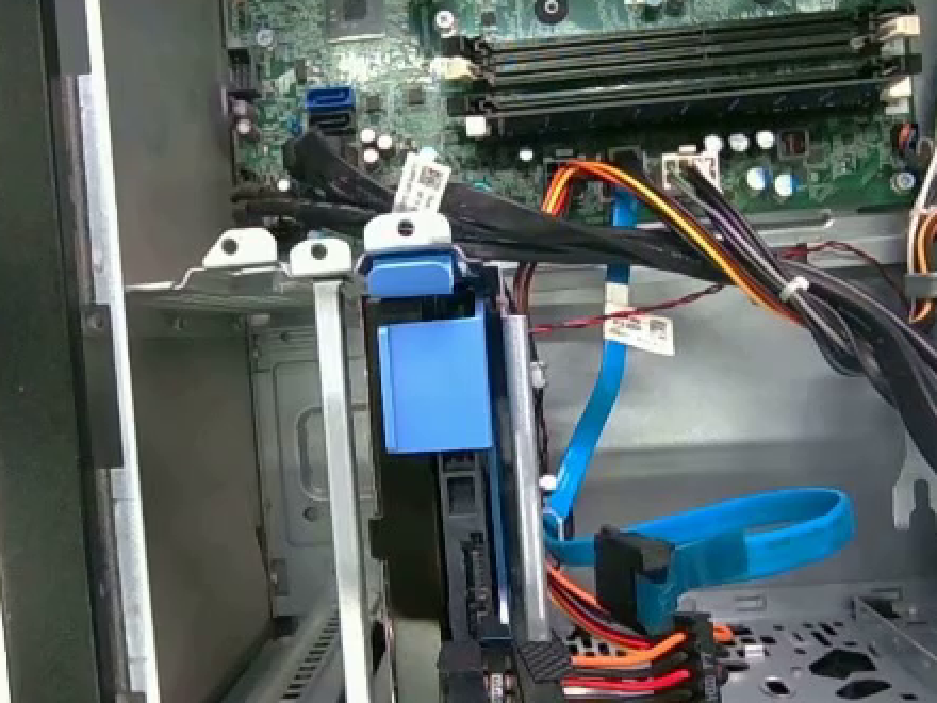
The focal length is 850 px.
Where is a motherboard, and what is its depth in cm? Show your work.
Pixel: (507, 3)
Edge pixels: (226, 23), (910, 23)
Span in pixels = 910 - 226 = 684 px
Real span ≈ 23.8 cm
Distance = focal length * real span / span in pixels = 850 * 23.8 / 684 = 29.6 cm
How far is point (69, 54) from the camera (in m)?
0.162
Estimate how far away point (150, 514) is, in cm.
21.8
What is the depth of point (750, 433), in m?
0.322
